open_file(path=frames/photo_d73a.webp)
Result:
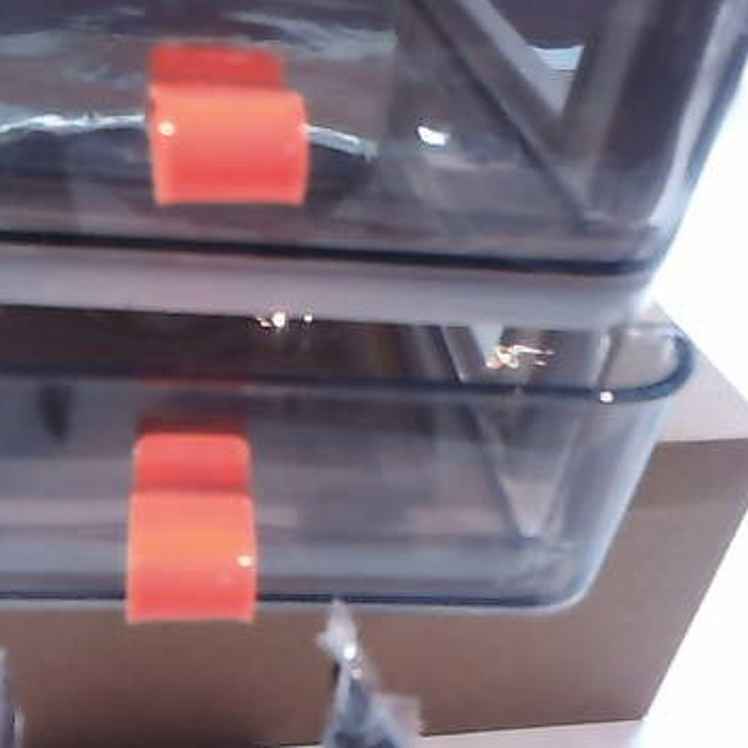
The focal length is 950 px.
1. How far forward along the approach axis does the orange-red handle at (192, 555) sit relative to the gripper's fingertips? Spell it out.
twenty-nine millimetres
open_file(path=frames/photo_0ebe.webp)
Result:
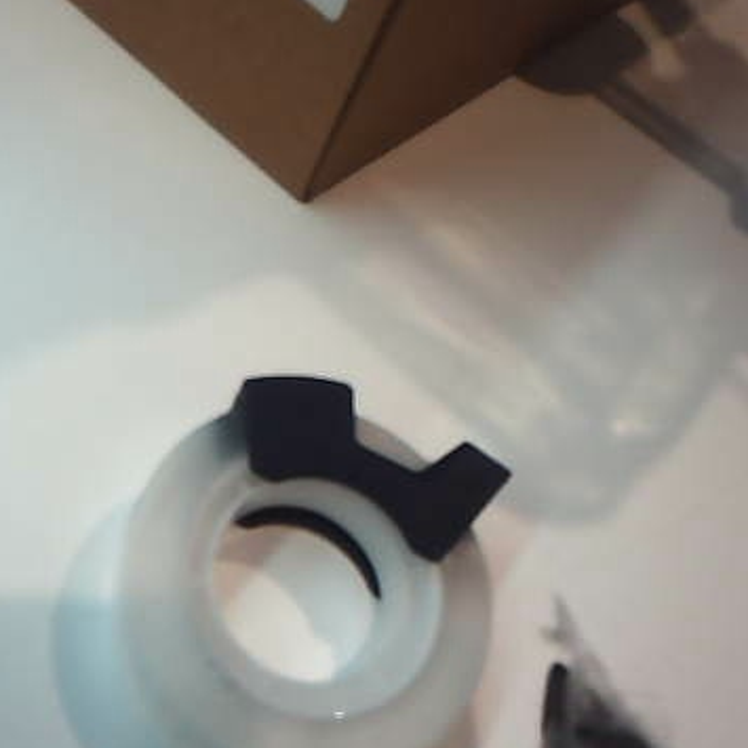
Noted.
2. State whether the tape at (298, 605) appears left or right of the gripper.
right
